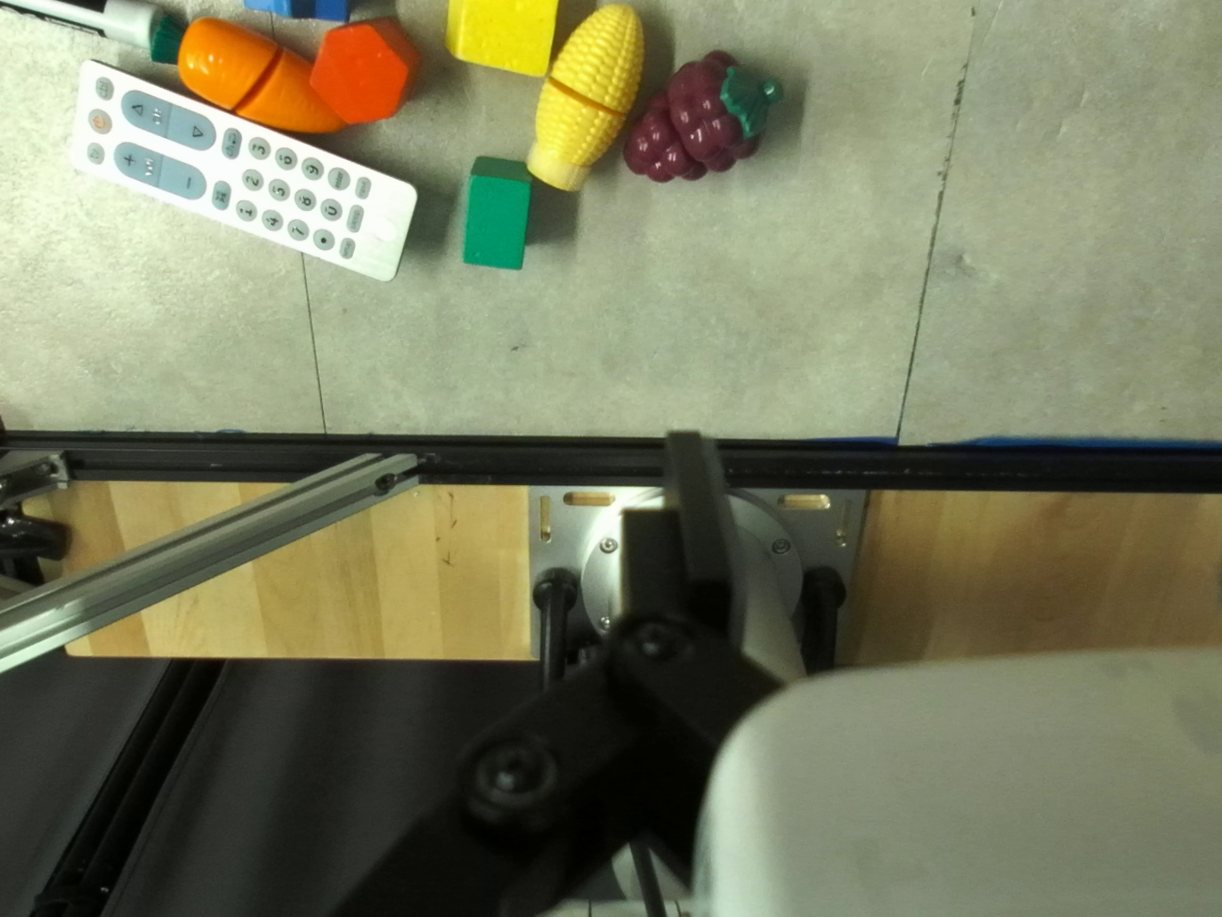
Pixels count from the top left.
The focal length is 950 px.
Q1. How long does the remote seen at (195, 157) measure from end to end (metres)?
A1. It's 0.149 metres long.

